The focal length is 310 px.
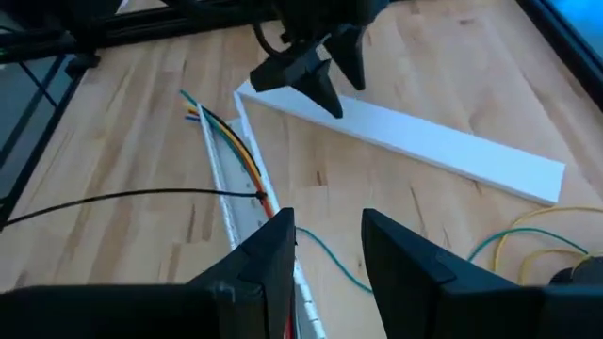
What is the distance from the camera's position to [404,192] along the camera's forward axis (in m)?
0.327

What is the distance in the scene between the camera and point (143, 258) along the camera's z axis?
33.1 centimetres

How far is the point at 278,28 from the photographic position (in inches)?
20.39

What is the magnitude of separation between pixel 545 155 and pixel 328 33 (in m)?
0.267

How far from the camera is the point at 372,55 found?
17.71 inches

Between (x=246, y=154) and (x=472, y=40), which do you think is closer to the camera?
(x=246, y=154)

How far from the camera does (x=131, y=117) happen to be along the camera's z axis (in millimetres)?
453

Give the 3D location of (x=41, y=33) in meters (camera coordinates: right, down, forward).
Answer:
(-0.503, -0.266, 0.586)

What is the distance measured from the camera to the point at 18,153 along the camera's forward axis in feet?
1.460

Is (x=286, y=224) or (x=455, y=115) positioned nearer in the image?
(x=286, y=224)

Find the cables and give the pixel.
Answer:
[247, 161]

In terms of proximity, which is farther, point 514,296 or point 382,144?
point 382,144

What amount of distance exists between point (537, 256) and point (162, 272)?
1.195ft

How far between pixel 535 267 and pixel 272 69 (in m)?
0.294

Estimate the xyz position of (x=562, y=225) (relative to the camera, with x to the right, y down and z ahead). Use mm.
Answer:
(246, 52, 286)

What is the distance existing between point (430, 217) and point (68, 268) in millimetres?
396

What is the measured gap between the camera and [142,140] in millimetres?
424

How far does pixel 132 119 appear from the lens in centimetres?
45.2
